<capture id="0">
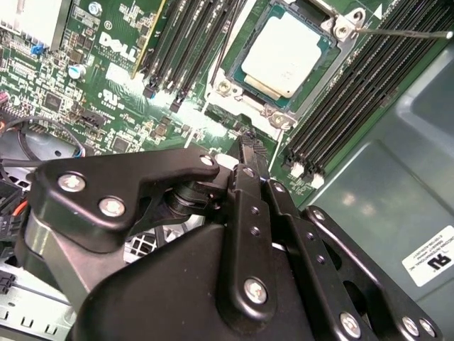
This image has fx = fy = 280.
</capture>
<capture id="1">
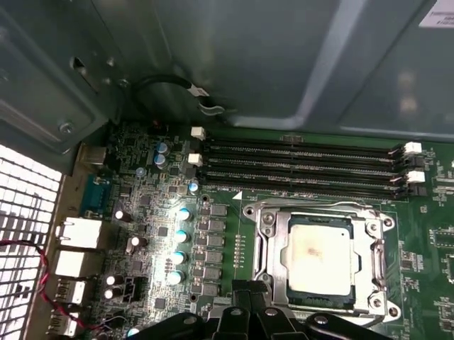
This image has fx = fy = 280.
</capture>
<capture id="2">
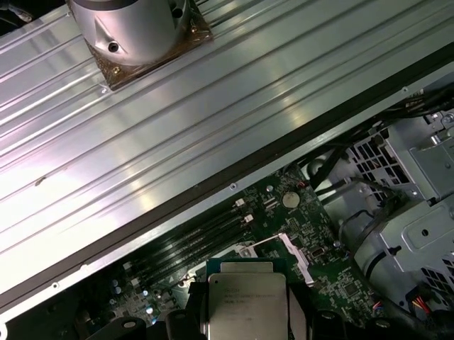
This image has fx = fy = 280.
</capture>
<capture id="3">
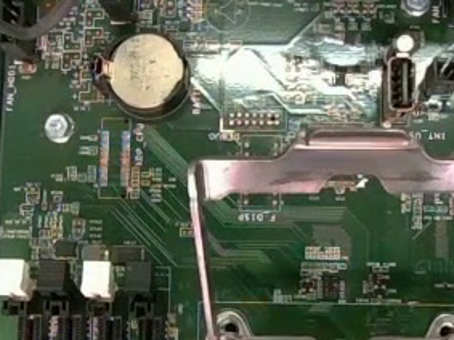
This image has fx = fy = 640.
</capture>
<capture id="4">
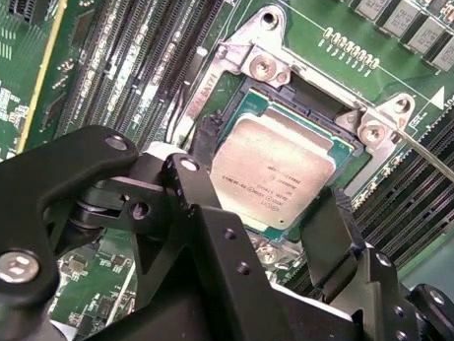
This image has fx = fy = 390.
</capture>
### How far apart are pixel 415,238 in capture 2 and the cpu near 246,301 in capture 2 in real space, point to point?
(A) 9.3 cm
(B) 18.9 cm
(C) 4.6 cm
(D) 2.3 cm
B

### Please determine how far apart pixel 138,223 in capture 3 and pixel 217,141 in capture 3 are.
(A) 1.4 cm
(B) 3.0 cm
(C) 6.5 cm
B

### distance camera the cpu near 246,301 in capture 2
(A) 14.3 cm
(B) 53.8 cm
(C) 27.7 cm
A

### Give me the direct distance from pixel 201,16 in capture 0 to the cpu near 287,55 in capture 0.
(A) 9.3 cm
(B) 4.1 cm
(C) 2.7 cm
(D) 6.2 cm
D

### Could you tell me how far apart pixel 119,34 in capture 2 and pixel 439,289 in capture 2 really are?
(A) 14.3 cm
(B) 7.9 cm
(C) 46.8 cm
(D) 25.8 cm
C

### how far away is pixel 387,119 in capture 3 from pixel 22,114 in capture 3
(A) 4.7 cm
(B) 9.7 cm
B

